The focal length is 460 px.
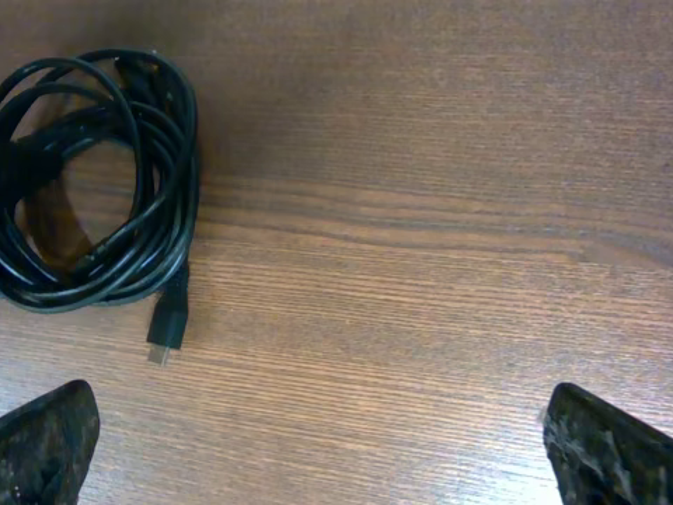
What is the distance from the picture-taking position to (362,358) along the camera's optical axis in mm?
235

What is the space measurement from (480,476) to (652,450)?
17.5 centimetres

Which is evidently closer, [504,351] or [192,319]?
[504,351]

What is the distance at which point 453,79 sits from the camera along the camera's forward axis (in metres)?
0.244

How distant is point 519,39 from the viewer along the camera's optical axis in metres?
0.242

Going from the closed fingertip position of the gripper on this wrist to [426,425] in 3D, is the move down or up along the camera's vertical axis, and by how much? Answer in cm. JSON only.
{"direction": "down", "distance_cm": 5.2}

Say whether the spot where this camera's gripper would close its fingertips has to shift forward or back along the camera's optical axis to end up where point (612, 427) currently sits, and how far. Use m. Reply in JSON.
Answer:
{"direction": "back", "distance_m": 0.018}

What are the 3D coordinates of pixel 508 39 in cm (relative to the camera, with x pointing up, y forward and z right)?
(11.2, 24.2, 9.1)

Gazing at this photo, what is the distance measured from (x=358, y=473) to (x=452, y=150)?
172 mm

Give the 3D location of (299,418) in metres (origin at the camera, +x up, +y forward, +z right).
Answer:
(-0.086, 0.236, -0.020)

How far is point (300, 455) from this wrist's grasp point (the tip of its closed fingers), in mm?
157

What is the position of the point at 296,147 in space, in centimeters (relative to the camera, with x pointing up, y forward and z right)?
(5.8, 25.0, -2.2)

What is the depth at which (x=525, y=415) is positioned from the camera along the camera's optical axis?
0.224 m

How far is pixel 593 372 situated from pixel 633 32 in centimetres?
17.2

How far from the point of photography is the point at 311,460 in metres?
0.234

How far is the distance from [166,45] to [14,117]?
0.099m

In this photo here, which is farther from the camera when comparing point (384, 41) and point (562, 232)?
point (384, 41)

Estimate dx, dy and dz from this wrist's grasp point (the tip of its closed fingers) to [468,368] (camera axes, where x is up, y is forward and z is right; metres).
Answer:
(-0.023, 0.134, 0.070)

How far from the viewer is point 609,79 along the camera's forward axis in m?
0.234

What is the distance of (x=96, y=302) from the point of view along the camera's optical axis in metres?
0.234

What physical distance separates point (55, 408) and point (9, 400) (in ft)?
0.769

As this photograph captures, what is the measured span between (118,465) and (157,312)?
0.286ft

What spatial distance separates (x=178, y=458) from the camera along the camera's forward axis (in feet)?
0.794

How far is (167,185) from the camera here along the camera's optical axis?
0.227 meters
